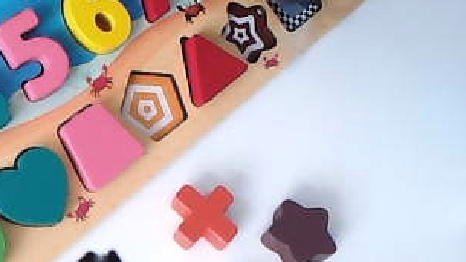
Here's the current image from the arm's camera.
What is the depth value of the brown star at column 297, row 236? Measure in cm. 32.5 cm
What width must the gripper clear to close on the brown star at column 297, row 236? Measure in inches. 1.3 in
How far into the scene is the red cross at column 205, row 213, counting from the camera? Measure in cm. 32.4 cm
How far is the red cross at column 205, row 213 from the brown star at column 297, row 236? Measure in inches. 1.7 in
